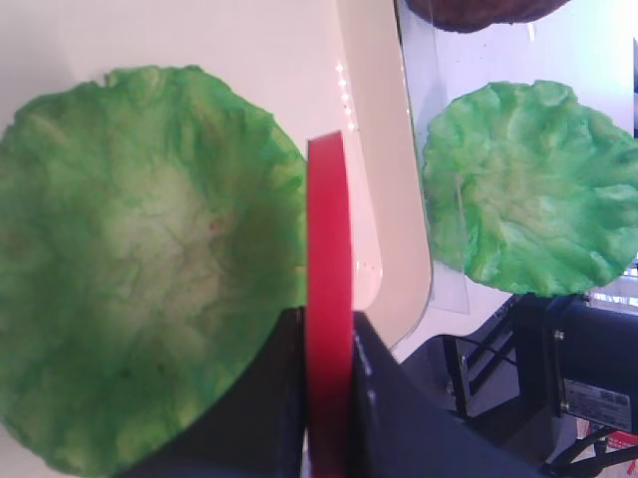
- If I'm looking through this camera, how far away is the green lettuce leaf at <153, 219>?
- 143 mm.
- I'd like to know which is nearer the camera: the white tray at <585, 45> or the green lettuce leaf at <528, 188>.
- The green lettuce leaf.
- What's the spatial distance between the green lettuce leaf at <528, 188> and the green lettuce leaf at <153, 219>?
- 188 mm.
